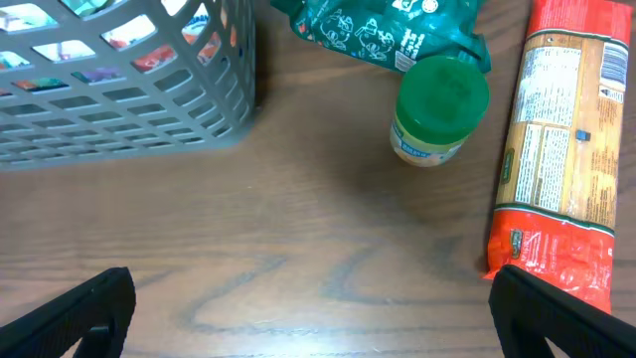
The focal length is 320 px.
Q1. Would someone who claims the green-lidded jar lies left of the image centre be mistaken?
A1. yes

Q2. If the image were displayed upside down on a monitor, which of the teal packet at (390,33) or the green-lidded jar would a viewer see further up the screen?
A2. the green-lidded jar

